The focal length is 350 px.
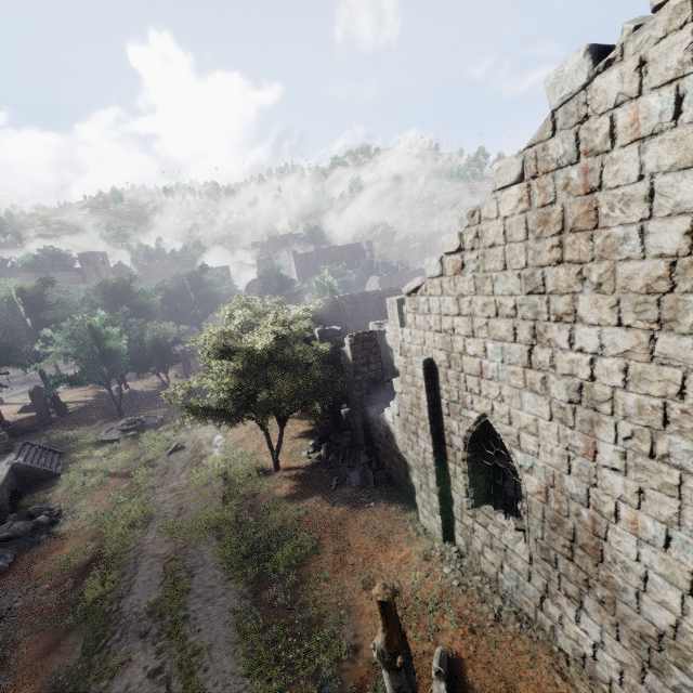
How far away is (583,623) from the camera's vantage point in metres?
6.79

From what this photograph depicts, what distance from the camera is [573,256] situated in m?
5.35

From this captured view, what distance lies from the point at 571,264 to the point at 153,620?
13395mm

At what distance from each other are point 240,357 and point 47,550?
10882 mm

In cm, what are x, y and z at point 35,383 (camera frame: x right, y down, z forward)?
(-4225, 507, 4703)

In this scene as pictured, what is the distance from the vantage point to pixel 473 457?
30.5 ft

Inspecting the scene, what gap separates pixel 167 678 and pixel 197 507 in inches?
280

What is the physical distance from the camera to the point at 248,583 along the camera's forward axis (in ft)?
34.5

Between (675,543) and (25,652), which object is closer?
(675,543)

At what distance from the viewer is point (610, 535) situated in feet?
19.2

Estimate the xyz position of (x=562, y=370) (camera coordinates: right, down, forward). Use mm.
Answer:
(3750, 423, 6016)

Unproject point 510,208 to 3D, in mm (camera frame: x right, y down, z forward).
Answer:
(2916, -2454, 6160)

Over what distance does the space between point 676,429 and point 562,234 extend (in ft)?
10.3

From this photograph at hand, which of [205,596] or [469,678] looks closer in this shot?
[469,678]

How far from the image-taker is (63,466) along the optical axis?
69.8 feet

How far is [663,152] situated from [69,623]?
16876 millimetres

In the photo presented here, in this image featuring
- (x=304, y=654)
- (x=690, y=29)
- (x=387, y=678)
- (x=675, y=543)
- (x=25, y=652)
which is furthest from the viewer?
(x=25, y=652)

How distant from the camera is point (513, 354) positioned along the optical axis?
692cm

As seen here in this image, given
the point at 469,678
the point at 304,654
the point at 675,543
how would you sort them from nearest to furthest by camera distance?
1. the point at 675,543
2. the point at 469,678
3. the point at 304,654

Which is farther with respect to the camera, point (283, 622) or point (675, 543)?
point (283, 622)

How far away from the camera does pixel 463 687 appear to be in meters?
7.01

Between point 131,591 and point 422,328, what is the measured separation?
1212cm

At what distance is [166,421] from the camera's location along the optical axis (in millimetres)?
26891
